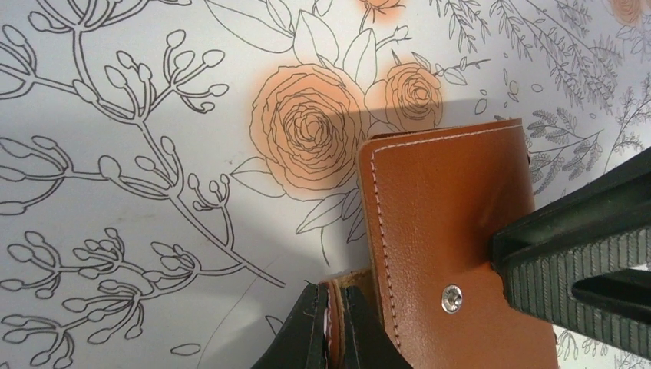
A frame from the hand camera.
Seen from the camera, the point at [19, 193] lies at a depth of 6.9 cm.
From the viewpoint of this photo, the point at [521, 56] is 14.5 cm away.
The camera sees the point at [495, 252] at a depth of 10.9 cm.
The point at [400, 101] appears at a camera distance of 11.5 cm.
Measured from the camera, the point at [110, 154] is 7.7 cm away.
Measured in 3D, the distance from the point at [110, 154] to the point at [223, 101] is 3.0 cm.
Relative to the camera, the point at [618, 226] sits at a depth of 8.0 cm.
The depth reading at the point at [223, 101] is 8.8 cm.
